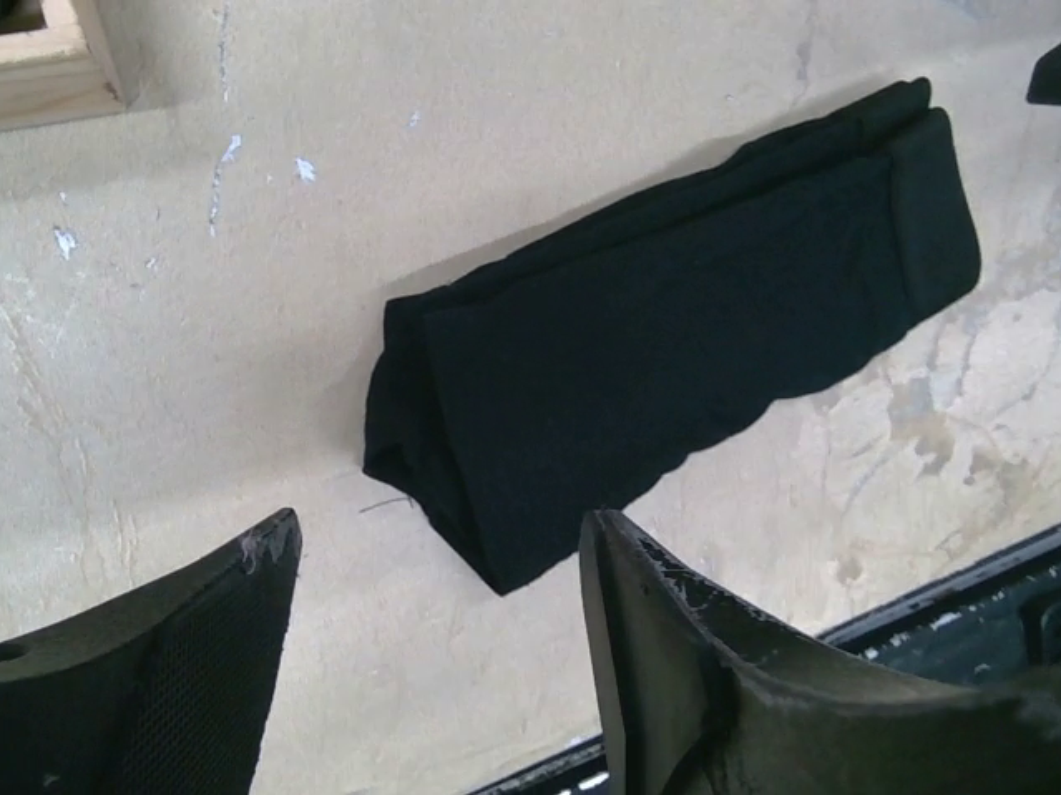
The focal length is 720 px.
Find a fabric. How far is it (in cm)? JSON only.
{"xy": [576, 365], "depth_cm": 23.5}
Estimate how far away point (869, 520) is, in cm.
30.7
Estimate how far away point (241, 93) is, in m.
0.209
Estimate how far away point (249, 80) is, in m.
0.209
